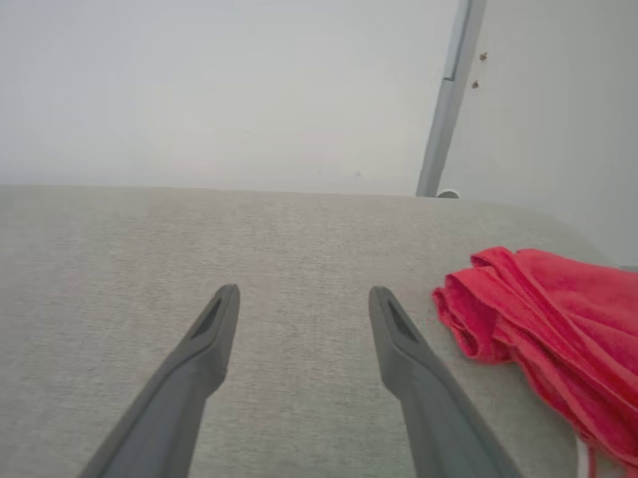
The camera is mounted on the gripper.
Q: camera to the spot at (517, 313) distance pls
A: 19.3 centimetres.
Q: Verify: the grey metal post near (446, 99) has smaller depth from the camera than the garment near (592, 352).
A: No.
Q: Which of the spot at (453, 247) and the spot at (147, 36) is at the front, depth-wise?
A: The spot at (453, 247).
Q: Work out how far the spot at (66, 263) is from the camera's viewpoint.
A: 25.4 centimetres.
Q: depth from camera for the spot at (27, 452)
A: 15.1 centimetres.
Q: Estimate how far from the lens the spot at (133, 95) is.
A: 47.4 centimetres.
